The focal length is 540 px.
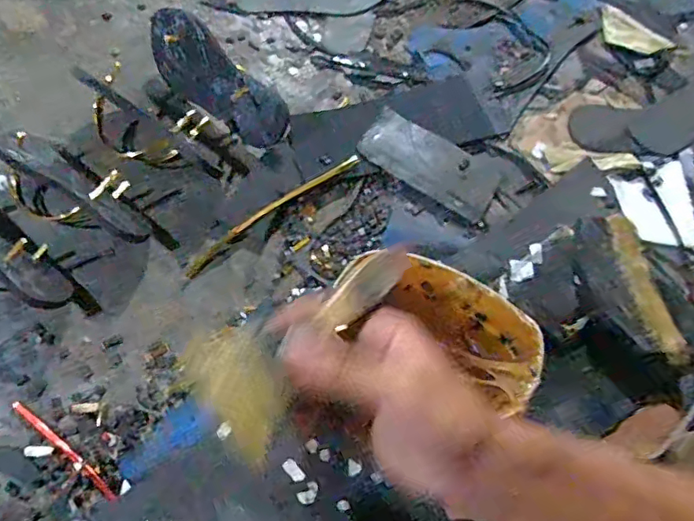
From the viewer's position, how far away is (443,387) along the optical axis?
11.62 inches

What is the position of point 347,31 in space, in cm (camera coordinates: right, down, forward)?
(-0.4, -33.4, 78.4)

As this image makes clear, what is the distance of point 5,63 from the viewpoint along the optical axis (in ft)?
2.237

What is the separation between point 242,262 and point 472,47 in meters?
0.442

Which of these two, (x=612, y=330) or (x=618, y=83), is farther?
(x=618, y=83)

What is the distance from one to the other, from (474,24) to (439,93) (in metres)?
0.150

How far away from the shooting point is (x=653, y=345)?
601 mm

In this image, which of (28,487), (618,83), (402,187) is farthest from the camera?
(618,83)

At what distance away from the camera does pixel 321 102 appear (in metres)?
0.722

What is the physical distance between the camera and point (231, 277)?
0.630m

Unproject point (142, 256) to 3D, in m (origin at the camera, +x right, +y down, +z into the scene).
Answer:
(-0.248, -0.005, 0.619)

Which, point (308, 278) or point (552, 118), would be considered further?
point (552, 118)

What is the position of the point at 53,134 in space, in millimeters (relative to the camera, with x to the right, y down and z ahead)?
(-383, -164, 643)

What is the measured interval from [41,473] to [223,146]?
0.433 meters

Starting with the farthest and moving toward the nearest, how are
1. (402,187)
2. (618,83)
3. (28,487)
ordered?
(618,83) > (402,187) > (28,487)

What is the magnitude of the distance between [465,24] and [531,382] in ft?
1.770

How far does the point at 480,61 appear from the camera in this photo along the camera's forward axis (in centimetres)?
76.9

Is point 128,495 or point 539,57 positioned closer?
point 128,495

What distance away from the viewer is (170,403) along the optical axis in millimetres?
568

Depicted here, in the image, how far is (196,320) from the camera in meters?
0.605

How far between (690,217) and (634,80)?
0.664 feet

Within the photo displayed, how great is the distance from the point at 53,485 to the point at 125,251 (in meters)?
0.266

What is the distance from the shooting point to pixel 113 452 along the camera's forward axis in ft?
1.797
